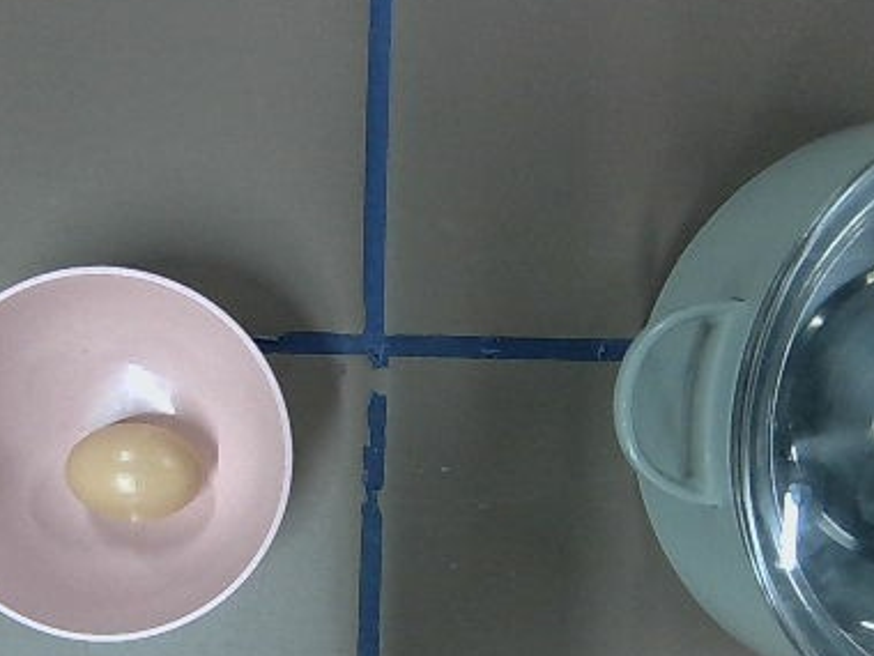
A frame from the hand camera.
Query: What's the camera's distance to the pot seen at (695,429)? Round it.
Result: 38cm.
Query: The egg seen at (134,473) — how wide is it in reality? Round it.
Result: 6cm.
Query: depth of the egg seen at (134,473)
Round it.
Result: 45cm.
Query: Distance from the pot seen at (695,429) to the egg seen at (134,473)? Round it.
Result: 23cm.
